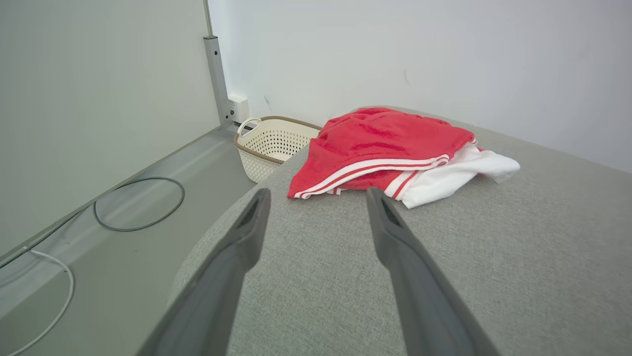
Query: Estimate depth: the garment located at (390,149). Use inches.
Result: 10.0 in
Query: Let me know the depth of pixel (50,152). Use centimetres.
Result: 48.2 cm
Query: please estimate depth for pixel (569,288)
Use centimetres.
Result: 17.1 cm
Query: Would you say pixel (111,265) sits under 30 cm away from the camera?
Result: no
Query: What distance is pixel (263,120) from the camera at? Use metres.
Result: 0.832 m
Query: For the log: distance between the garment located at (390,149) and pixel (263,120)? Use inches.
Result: 25.5 in
